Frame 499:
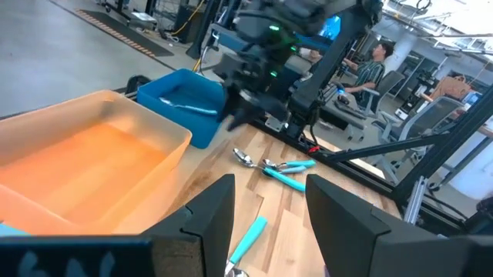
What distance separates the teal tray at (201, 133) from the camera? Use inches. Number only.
20.7
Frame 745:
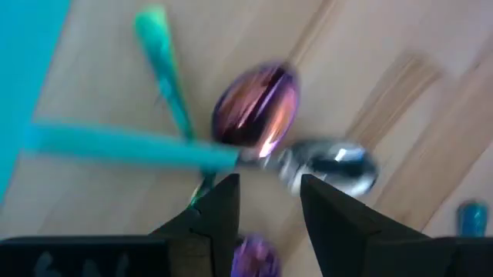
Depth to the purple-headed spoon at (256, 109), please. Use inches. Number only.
5.5
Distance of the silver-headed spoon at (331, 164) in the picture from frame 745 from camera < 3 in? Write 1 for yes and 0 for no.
0
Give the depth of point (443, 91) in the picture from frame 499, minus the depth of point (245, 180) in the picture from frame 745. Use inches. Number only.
127.4
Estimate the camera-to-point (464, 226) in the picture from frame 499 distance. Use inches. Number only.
28.7
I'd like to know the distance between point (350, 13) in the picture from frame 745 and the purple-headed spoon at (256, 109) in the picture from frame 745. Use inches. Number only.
3.4
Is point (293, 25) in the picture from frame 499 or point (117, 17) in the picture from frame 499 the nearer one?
point (293, 25) in the picture from frame 499
